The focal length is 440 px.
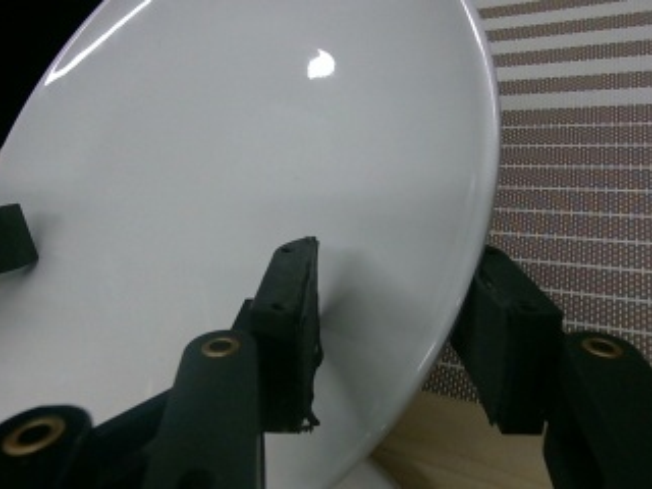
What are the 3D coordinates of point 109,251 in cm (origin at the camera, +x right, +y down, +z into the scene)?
(-7.8, 0.3, 16.2)

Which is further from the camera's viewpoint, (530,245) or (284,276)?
(530,245)

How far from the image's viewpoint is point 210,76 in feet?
0.522

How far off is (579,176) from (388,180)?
142 mm

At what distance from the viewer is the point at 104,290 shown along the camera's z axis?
0.155 m

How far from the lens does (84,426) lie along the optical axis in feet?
0.192

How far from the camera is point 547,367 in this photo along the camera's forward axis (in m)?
0.069

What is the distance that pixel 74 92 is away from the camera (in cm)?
18.1

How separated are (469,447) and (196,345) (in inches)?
5.20

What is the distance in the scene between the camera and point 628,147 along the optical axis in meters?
0.194

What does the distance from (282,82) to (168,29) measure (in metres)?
0.067

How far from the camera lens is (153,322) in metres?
0.137

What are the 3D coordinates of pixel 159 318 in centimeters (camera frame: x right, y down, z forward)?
(-5.0, 2.3, 13.6)

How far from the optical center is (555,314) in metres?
0.067

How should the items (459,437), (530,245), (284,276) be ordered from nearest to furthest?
(284,276) → (459,437) → (530,245)

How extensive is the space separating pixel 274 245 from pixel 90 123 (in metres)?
0.109

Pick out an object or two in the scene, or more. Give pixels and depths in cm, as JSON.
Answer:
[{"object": "plate", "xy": [243, 174], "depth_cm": 13.7}, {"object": "mat", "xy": [650, 204], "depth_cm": 17.8}]

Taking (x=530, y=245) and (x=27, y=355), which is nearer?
(x=27, y=355)
